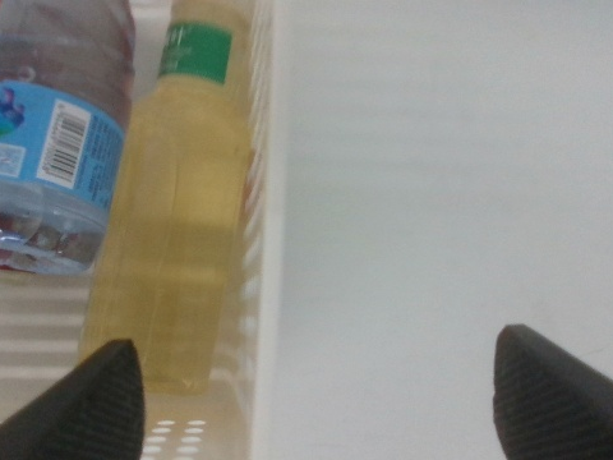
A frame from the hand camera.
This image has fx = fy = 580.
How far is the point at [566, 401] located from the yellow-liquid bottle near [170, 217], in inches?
About 7.4 inches

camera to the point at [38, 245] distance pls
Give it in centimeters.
About 22.2 centimeters

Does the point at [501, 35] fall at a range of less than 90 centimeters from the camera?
Yes

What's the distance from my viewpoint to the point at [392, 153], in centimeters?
About 35.6 centimeters

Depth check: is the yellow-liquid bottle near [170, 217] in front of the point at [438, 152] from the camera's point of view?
Yes

